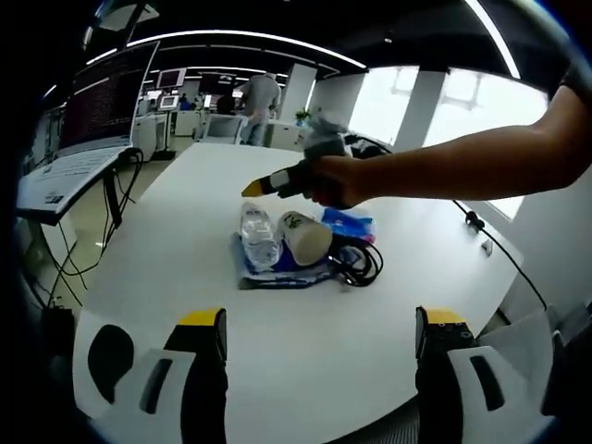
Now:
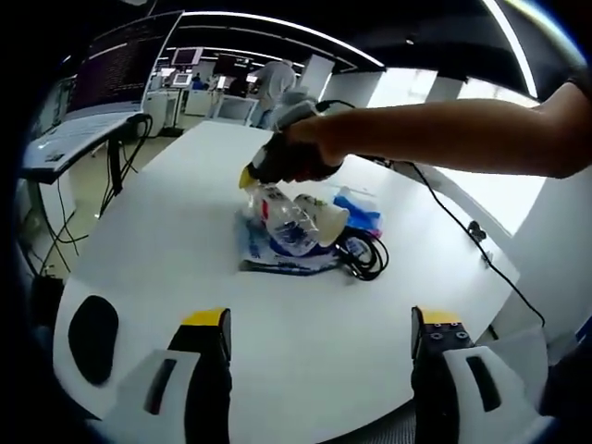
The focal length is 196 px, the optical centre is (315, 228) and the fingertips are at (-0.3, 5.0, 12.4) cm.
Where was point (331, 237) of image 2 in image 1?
[323, 249]
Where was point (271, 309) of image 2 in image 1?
[271, 322]
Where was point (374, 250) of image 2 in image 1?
[368, 255]
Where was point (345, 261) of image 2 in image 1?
[339, 270]
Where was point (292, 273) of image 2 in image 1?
[289, 287]
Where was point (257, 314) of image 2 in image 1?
[257, 327]
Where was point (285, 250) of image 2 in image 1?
[280, 265]
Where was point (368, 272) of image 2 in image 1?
[363, 278]
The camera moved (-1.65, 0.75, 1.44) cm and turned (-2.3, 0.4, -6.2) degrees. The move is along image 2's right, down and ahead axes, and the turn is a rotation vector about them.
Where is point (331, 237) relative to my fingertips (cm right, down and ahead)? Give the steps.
Match in image 1: (323, 249)
Lens distortion: small
Corrected for the turn = (323, 249) rotated by (2.3, -0.4, 6.2) degrees = (320, 242)
Shift in x = 320 − 331 = -11 px
Pixels from centre = 320 − 315 = 5 px
Depth = (focal length × move right − pixels from centre × move ahead) / shift = (196 × (-1.65) − 5 × 1.44) / (-11) = (-323.4 − 7.2) / (-11) = -330.6 / (-11) = 30.1 cm
Right of the camera = (x − centre x) × depth / focal length = (331 − 315) × 30.1 / 196 = 2.5 cm
Down from the camera = (y − centre y) × depth / focal length = (237 − 228) × 30.1 / 196 = 1.4 cm
Offset = (right, down, depth) − fingertips = (2.5, 1.4, 30.1) − (-0.3, 5.0, 12.4) = (2.8, -3.6, 17.7) cm
Between the fingers? no
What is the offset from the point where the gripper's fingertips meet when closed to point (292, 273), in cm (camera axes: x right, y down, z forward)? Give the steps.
Match in image 1: (289, 287)
Lens distortion: small
Corrected for the turn = (289, 287) rotated by (2.3, -0.4, 6.2) degrees = (282, 275)
Shift in x = 282 − 292 = -10 px
Pixels from centre = 282 − 315 = -33 px
Depth = (focal length × move right − pixels from centre × move ahead) / shift = (196 × (-1.65) − (-33) × 1.44) / (-10) = (-323.4 − (-47.52)) / (-10) = -275.88 / (-10) = 27.6 cm
Right of the camera ≈ -3.2 cm
Down from the camera ≈ 6.5 cm
Offset = (right, down, depth) − fingertips = (-3.2, 6.5, 27.6) − (-0.3, 5.0, 12.4) = (-2.9, 1.5, 15.2) cm
Between the fingers? no
